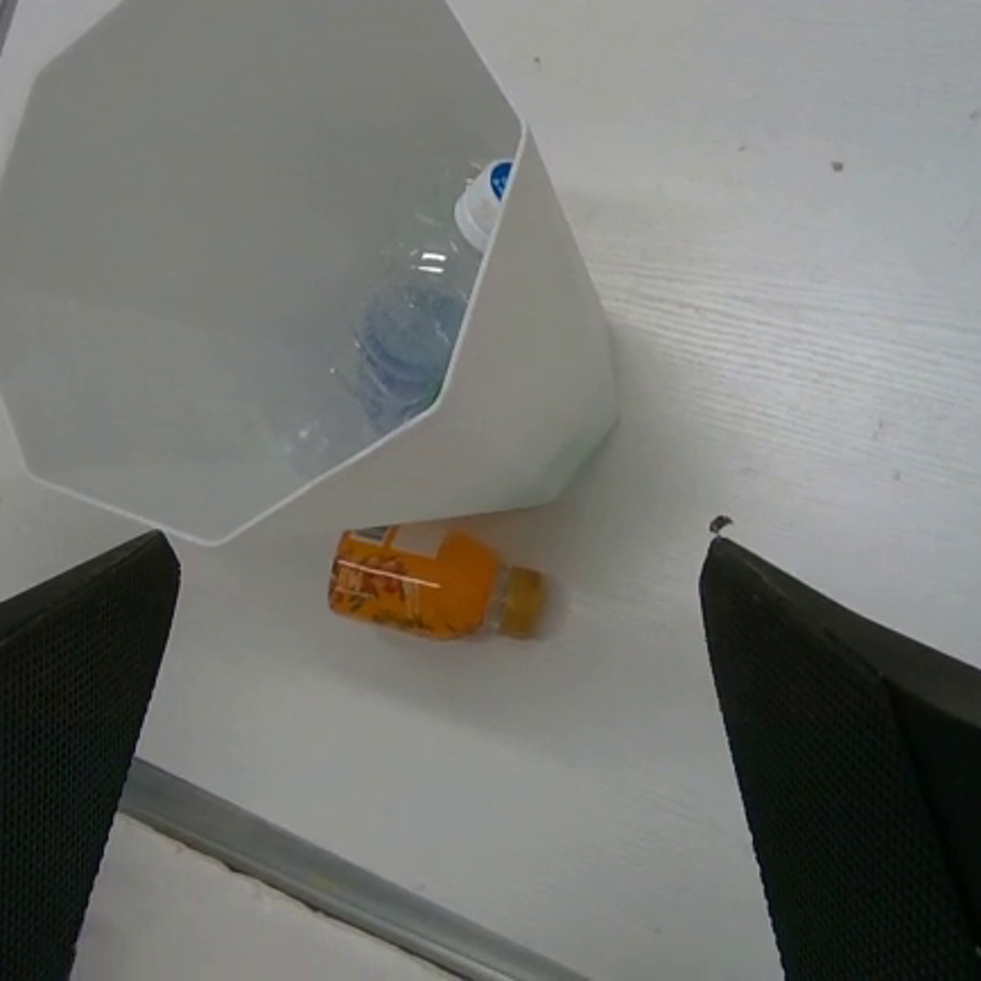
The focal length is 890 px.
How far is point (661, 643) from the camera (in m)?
0.501
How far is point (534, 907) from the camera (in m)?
0.508
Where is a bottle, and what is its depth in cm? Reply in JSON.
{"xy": [419, 579], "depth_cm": 49.3}
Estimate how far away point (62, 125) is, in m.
0.336
